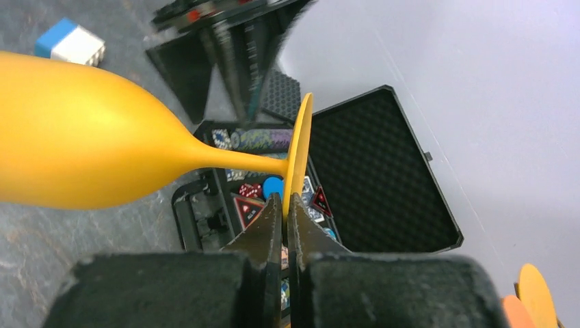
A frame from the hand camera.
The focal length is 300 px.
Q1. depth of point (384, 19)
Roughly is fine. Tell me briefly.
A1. It's 60 centimetres away.

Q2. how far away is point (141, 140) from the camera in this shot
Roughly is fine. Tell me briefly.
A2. I'd estimate 13 centimetres.

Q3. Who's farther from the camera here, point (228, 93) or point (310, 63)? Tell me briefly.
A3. The farther one is point (310, 63).

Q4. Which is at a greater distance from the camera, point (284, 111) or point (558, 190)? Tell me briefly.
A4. The farther one is point (284, 111).

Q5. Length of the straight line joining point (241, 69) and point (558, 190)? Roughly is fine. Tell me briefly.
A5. Best guess: 54 centimetres.

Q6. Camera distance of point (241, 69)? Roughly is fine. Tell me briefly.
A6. Approximately 21 centimetres.

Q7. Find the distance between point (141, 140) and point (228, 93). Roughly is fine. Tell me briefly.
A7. Somewhere around 10 centimetres.

